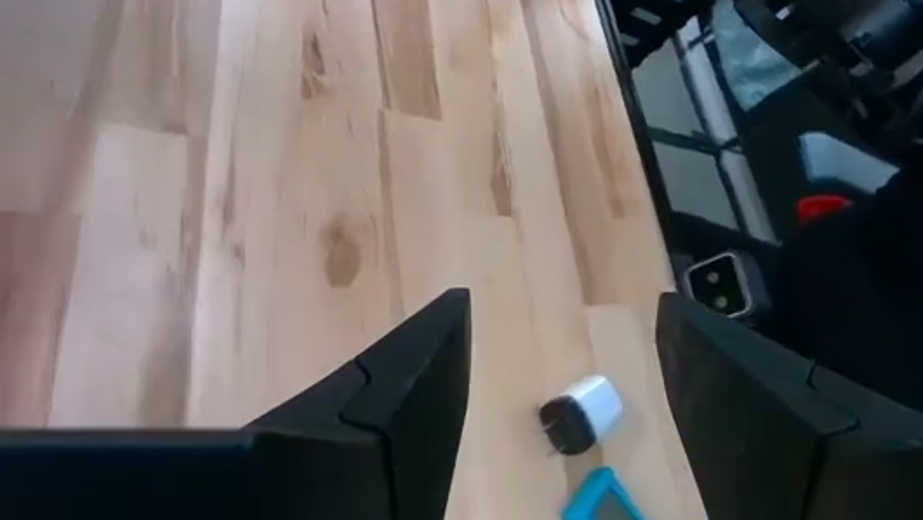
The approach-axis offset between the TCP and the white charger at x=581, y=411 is 14.4 centimetres.
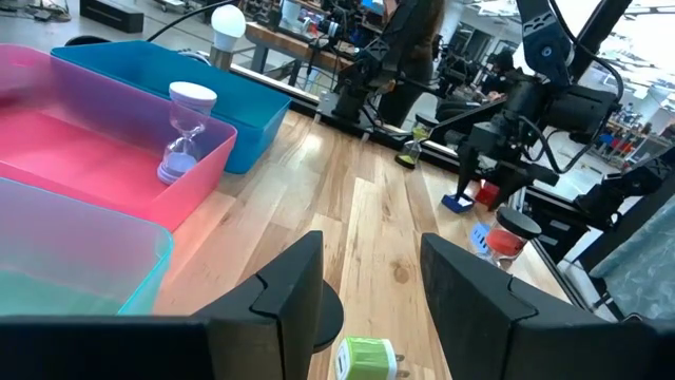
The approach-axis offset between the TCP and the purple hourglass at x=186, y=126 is 25.4 centimetres.
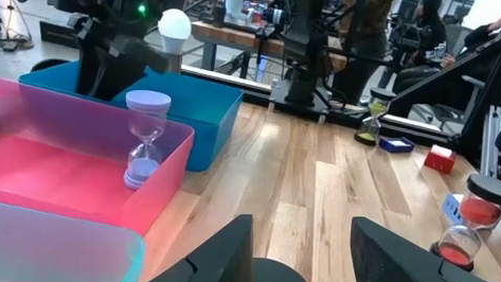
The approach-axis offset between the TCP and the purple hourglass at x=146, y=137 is 26.3 centimetres.
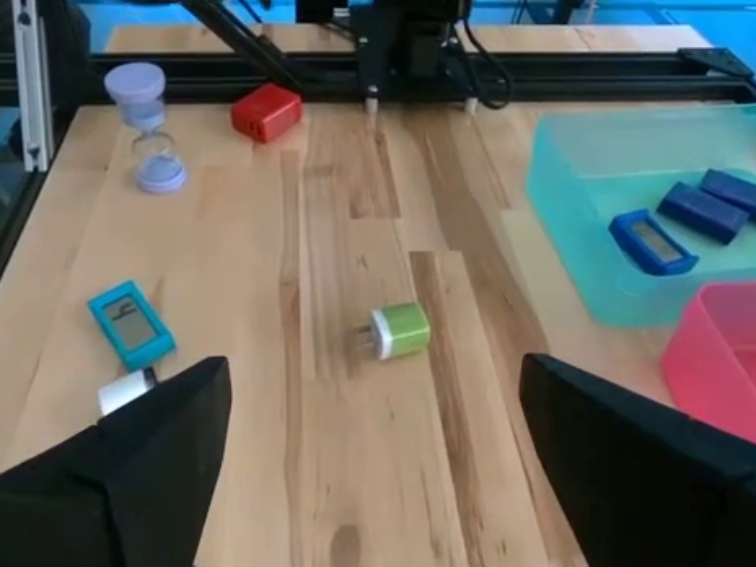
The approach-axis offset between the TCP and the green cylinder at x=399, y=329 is 21.9 centimetres.
